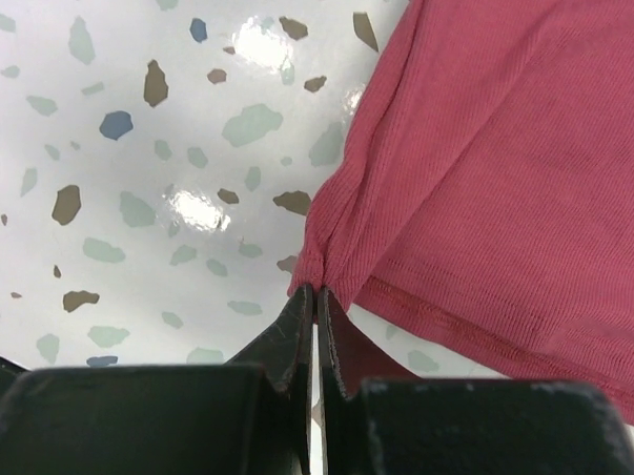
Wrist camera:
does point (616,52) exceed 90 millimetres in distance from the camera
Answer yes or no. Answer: Yes.
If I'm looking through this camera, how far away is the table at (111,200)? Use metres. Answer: Roughly 0.196 metres.
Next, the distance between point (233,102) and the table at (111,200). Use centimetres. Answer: Roughly 7.4 centimetres.
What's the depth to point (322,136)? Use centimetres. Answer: Roughly 18.9 centimetres.
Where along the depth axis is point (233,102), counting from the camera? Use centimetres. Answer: Roughly 18.8 centimetres.
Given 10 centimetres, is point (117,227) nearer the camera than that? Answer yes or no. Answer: No.
